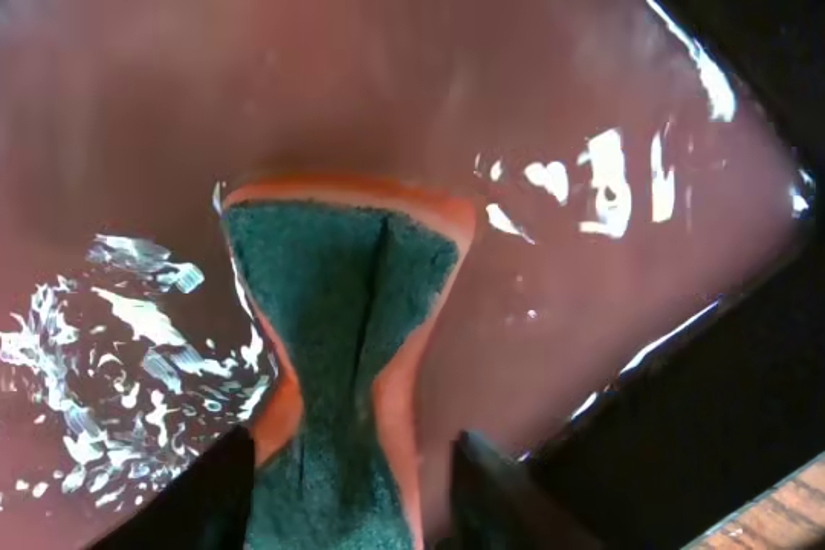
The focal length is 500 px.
The sponge located at column 338, row 306 relative to the end effector axis, up/down, as seen from the wrist camera (inches)? Round it.
Answer: Up: 1 inch.
